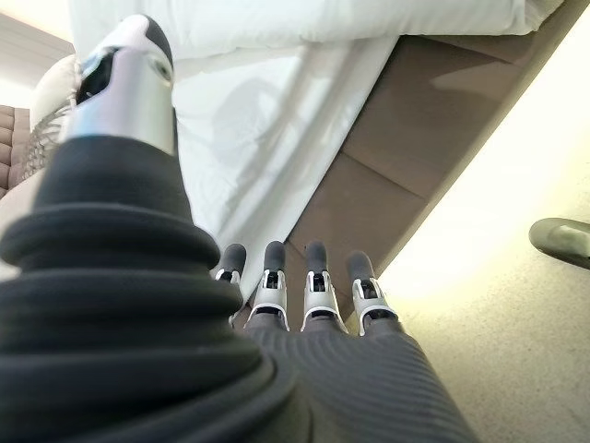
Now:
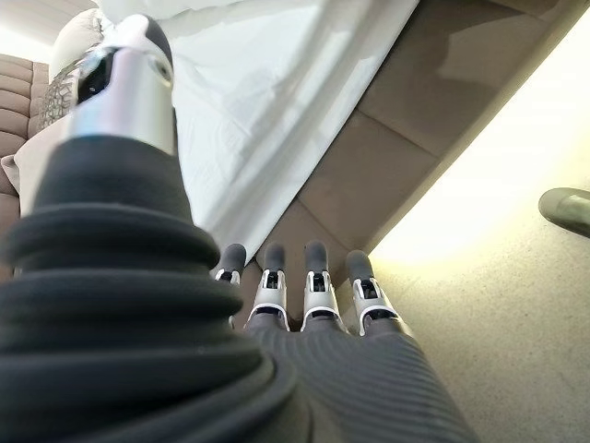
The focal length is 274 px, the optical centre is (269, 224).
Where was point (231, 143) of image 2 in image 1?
[217, 190]
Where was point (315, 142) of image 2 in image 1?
[302, 184]
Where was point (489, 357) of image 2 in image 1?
[497, 396]
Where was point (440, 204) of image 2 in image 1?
[431, 237]
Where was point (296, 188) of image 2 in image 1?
[286, 229]
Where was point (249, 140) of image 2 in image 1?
[235, 187]
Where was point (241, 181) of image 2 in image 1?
[230, 227]
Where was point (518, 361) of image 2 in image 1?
[526, 398]
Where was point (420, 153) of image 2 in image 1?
[408, 194]
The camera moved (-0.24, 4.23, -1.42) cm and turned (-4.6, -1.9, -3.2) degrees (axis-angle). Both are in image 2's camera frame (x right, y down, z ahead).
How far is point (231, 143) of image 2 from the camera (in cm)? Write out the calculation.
Same point in image 1: (217, 190)
Lens distortion: small
With the camera's turn undone = (217, 190) rotated by (4.6, 1.9, 3.2) degrees = (228, 165)
Disparity in y = 165 − 143 = 22 px
Pixels from centre = 165 − 224 = -59 px
Depth = (focal length × move down − pixels from centre × move ahead) ÷ disparity = (274 × 4.23 − (-59) × (-1.42)) ÷ 22 = (1159.02 − 83.78) ÷ 22 = 1075.24 ÷ 22 = 48.9 cm
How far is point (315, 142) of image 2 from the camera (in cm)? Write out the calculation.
Same point in image 1: (302, 184)
Lens distortion: small
With the camera's turn undone = (302, 184) rotated by (4.6, 1.9, 3.2) degrees = (315, 163)
Disparity in y = 163 − 142 = 21 px
Pixels from centre = 163 − 224 = -61 px
Depth = (focal length × move down − pixels from centre × move ahead) ÷ disparity = (274 × 4.23 − (-61) × (-1.42)) ÷ 21 = (1159.02 − 86.62) ÷ 21 = 1072.4 ÷ 21 = 51.1 cm
